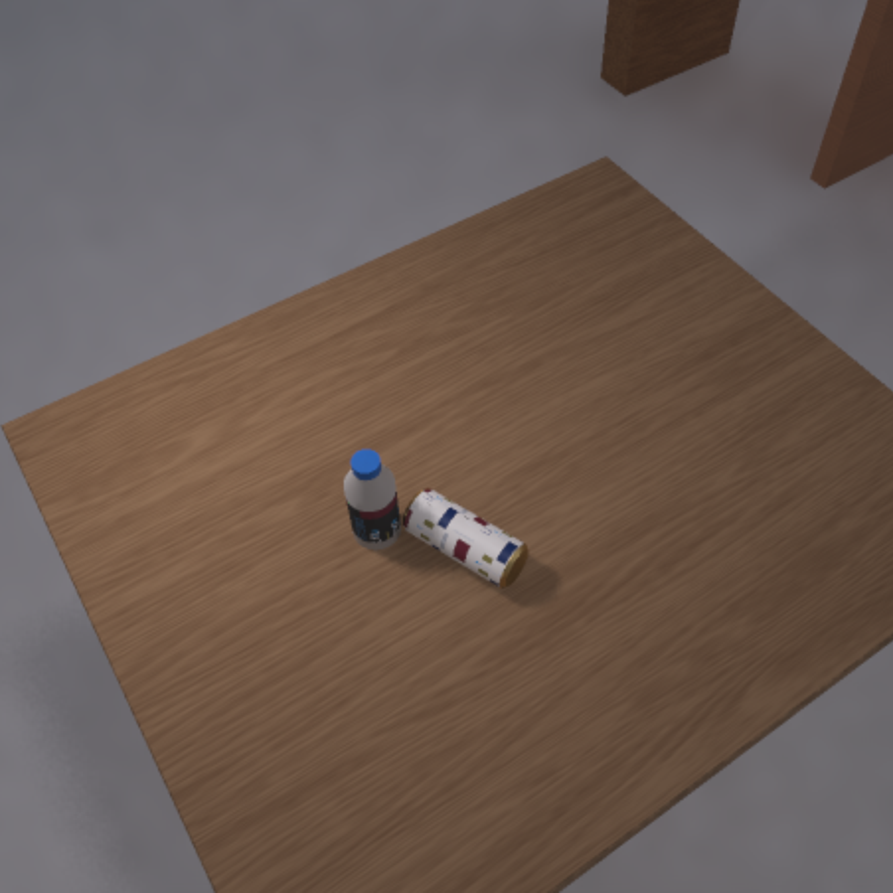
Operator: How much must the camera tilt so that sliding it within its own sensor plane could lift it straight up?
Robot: 54°
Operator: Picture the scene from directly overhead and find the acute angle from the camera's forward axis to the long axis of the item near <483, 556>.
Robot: 52°
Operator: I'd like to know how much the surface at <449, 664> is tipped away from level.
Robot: 0°
